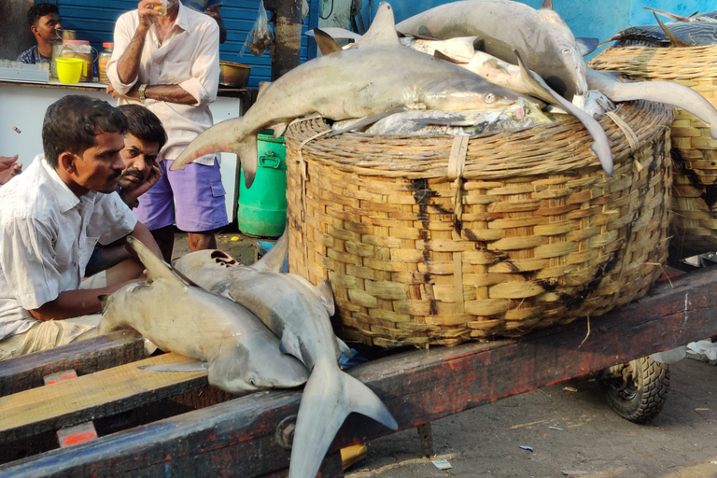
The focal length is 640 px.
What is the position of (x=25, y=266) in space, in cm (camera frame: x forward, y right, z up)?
(239, -124, -10)

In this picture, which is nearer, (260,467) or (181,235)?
(260,467)

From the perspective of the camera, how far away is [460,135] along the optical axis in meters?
1.53

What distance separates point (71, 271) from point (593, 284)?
2078 mm

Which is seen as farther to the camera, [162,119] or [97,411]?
[162,119]

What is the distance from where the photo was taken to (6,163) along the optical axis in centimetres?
335

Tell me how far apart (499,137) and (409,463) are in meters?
1.83

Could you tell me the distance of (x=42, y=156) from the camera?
2.60 meters

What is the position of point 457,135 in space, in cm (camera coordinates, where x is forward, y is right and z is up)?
(154, 24, 25)

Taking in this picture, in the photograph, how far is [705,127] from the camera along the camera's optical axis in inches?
80.8

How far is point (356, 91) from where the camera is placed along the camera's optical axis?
1.87 m

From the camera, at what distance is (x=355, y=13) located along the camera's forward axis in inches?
336

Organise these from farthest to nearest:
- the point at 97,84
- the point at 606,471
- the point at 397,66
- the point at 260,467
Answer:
the point at 97,84 → the point at 606,471 → the point at 397,66 → the point at 260,467

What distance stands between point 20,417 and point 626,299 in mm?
1630

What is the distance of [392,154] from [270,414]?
674 mm

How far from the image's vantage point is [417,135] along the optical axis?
159cm

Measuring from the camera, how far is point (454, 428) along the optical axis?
10.5 feet

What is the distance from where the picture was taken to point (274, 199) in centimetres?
609

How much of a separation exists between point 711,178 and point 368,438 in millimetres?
1410

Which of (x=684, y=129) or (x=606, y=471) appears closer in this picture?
(x=684, y=129)

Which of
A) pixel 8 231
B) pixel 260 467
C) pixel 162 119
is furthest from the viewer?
pixel 162 119

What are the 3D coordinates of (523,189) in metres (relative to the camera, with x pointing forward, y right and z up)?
(1.47, 0.38, 0.11)

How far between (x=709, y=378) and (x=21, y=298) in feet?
11.7
